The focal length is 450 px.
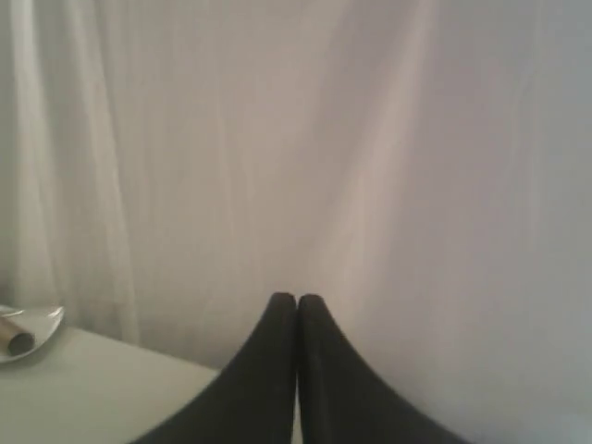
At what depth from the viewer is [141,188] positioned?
2.657 feet

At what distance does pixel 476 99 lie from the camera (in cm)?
53.9

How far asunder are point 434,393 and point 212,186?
45.1cm

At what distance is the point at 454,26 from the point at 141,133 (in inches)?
20.12

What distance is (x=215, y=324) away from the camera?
0.823 meters

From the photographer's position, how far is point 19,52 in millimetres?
836

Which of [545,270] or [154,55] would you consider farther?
[154,55]

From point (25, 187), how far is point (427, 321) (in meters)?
0.836

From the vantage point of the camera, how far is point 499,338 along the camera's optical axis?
1.913 ft

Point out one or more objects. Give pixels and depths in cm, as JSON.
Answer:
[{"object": "counter", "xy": [93, 388], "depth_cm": 78.1}, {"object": "white curtain", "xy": [371, 140], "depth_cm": 60.3}]

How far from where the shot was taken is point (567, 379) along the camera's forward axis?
1.831 ft

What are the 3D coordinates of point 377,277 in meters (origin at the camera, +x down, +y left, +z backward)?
(0.103, -0.116, -0.641)

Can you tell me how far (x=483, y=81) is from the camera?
0.532 metres

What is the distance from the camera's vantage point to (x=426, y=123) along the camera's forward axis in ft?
1.864

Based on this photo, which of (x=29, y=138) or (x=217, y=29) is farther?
(x=29, y=138)

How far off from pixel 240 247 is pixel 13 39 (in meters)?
0.563

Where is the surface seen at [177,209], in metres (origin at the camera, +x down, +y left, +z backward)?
(0.009, 0.205, -0.788)
